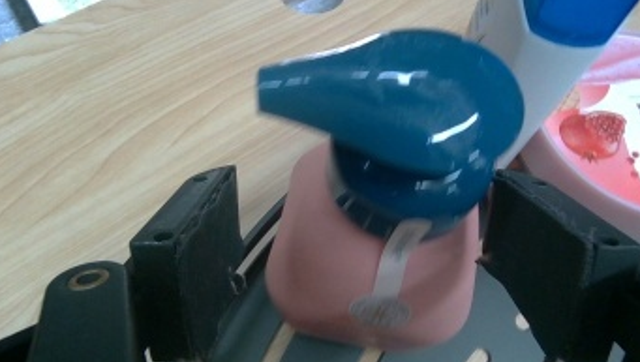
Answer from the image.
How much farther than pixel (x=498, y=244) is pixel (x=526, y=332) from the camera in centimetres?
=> My estimate is 9.6 cm.
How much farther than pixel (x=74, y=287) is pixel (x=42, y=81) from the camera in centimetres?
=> My estimate is 19.9 cm.
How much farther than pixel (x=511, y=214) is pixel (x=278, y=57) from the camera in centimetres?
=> My estimate is 18.4 cm.
